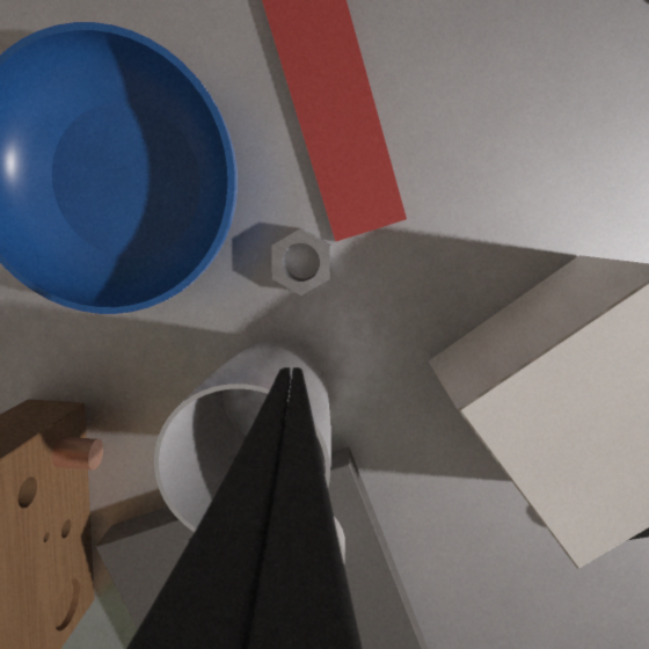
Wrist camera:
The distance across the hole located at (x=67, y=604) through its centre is 23 millimeters.
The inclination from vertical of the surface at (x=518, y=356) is 0 degrees.
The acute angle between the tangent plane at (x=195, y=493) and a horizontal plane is 88 degrees.
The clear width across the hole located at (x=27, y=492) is 13 millimeters.
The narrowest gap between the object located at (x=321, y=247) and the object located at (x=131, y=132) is 19 millimeters.
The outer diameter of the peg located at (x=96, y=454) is 14 millimeters.
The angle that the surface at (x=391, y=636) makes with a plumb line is 90 degrees.
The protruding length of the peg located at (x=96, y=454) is 17 millimeters.
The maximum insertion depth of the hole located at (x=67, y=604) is 4 millimeters.
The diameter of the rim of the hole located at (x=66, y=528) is 9 millimeters.
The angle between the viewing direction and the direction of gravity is 12 degrees.
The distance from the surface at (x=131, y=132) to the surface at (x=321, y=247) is 100 millimeters.
